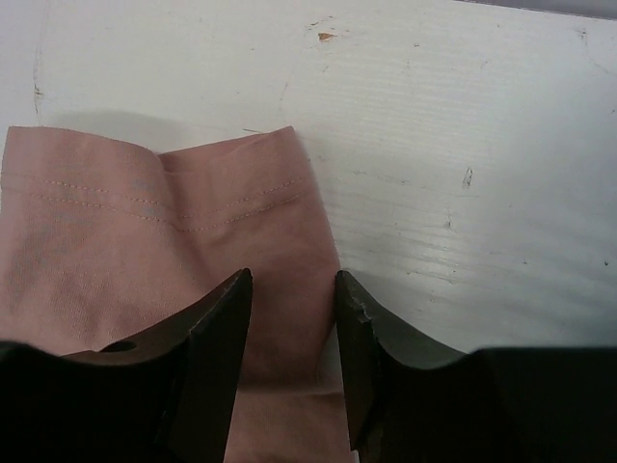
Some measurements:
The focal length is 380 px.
Q1. Looking at the image, how far left or right of the fingertips is the cloth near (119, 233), in inches? Round it.
A1. left: 3

